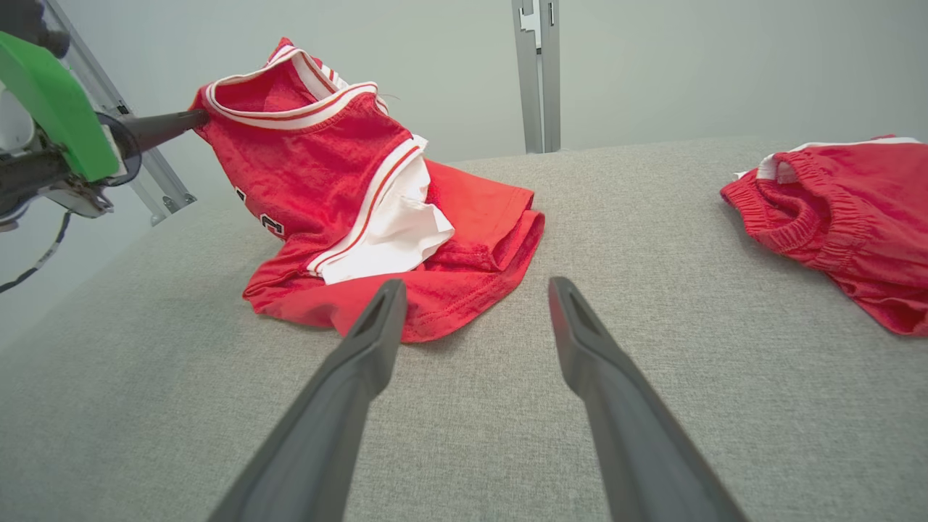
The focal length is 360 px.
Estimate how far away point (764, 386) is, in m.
0.194
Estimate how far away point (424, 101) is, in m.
0.744
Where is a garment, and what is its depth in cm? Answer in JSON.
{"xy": [378, 214], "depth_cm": 30.6}
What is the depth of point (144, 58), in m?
0.777
